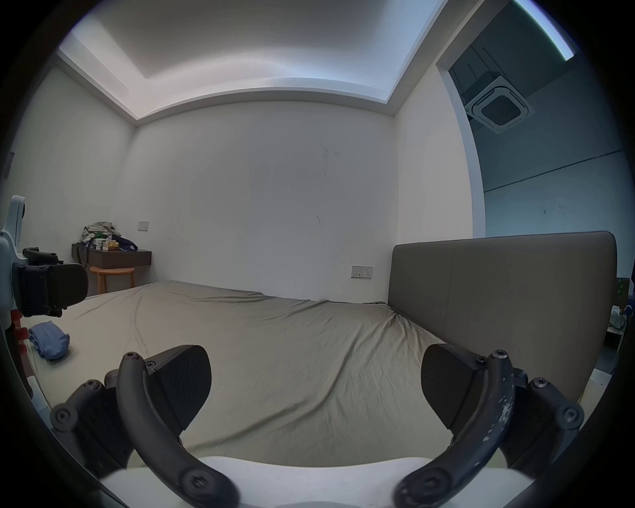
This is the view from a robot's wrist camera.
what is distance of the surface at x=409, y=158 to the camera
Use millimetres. 1292 mm
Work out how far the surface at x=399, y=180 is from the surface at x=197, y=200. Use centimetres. 181.9 cm
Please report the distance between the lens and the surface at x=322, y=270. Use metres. 1.485 m
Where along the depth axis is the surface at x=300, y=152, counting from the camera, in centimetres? 147.1 cm
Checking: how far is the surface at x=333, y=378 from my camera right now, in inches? 19.6 in
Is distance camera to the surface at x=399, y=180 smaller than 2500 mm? Yep
